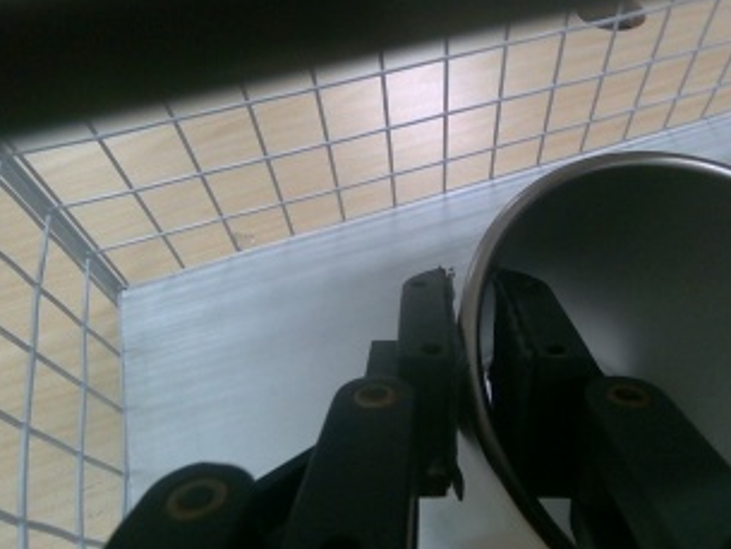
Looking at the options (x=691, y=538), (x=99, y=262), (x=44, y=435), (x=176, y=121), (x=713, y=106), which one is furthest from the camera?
(x=713, y=106)

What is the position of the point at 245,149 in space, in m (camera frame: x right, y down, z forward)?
(-0.067, -0.071, 0.305)

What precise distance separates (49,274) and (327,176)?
0.142 metres

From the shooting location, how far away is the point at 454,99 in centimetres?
30.8

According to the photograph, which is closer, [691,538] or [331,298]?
[691,538]

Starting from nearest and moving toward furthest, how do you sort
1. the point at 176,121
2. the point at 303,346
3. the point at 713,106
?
the point at 176,121 → the point at 303,346 → the point at 713,106

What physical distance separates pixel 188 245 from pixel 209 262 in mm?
31

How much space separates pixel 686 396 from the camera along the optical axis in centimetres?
15.6

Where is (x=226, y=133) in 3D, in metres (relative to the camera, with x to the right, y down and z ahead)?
(-0.080, -0.083, 0.315)

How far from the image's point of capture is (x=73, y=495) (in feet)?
0.664

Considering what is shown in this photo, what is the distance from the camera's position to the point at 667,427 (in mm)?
60

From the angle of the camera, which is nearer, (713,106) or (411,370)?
(411,370)

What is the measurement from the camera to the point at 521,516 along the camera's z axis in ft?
0.238

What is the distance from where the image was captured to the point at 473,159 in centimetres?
27.1

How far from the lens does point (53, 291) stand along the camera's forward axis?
259 mm

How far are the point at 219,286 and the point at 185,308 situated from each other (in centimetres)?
1.6

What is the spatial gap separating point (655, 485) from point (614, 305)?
12.4 cm

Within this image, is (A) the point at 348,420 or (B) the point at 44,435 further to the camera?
(B) the point at 44,435

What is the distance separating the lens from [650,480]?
0.171ft

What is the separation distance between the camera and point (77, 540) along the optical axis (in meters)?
0.154

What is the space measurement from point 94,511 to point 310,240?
13.2 centimetres

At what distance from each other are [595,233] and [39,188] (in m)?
0.192

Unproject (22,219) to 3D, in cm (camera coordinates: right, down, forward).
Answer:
(-17.6, -2.9, 28.9)
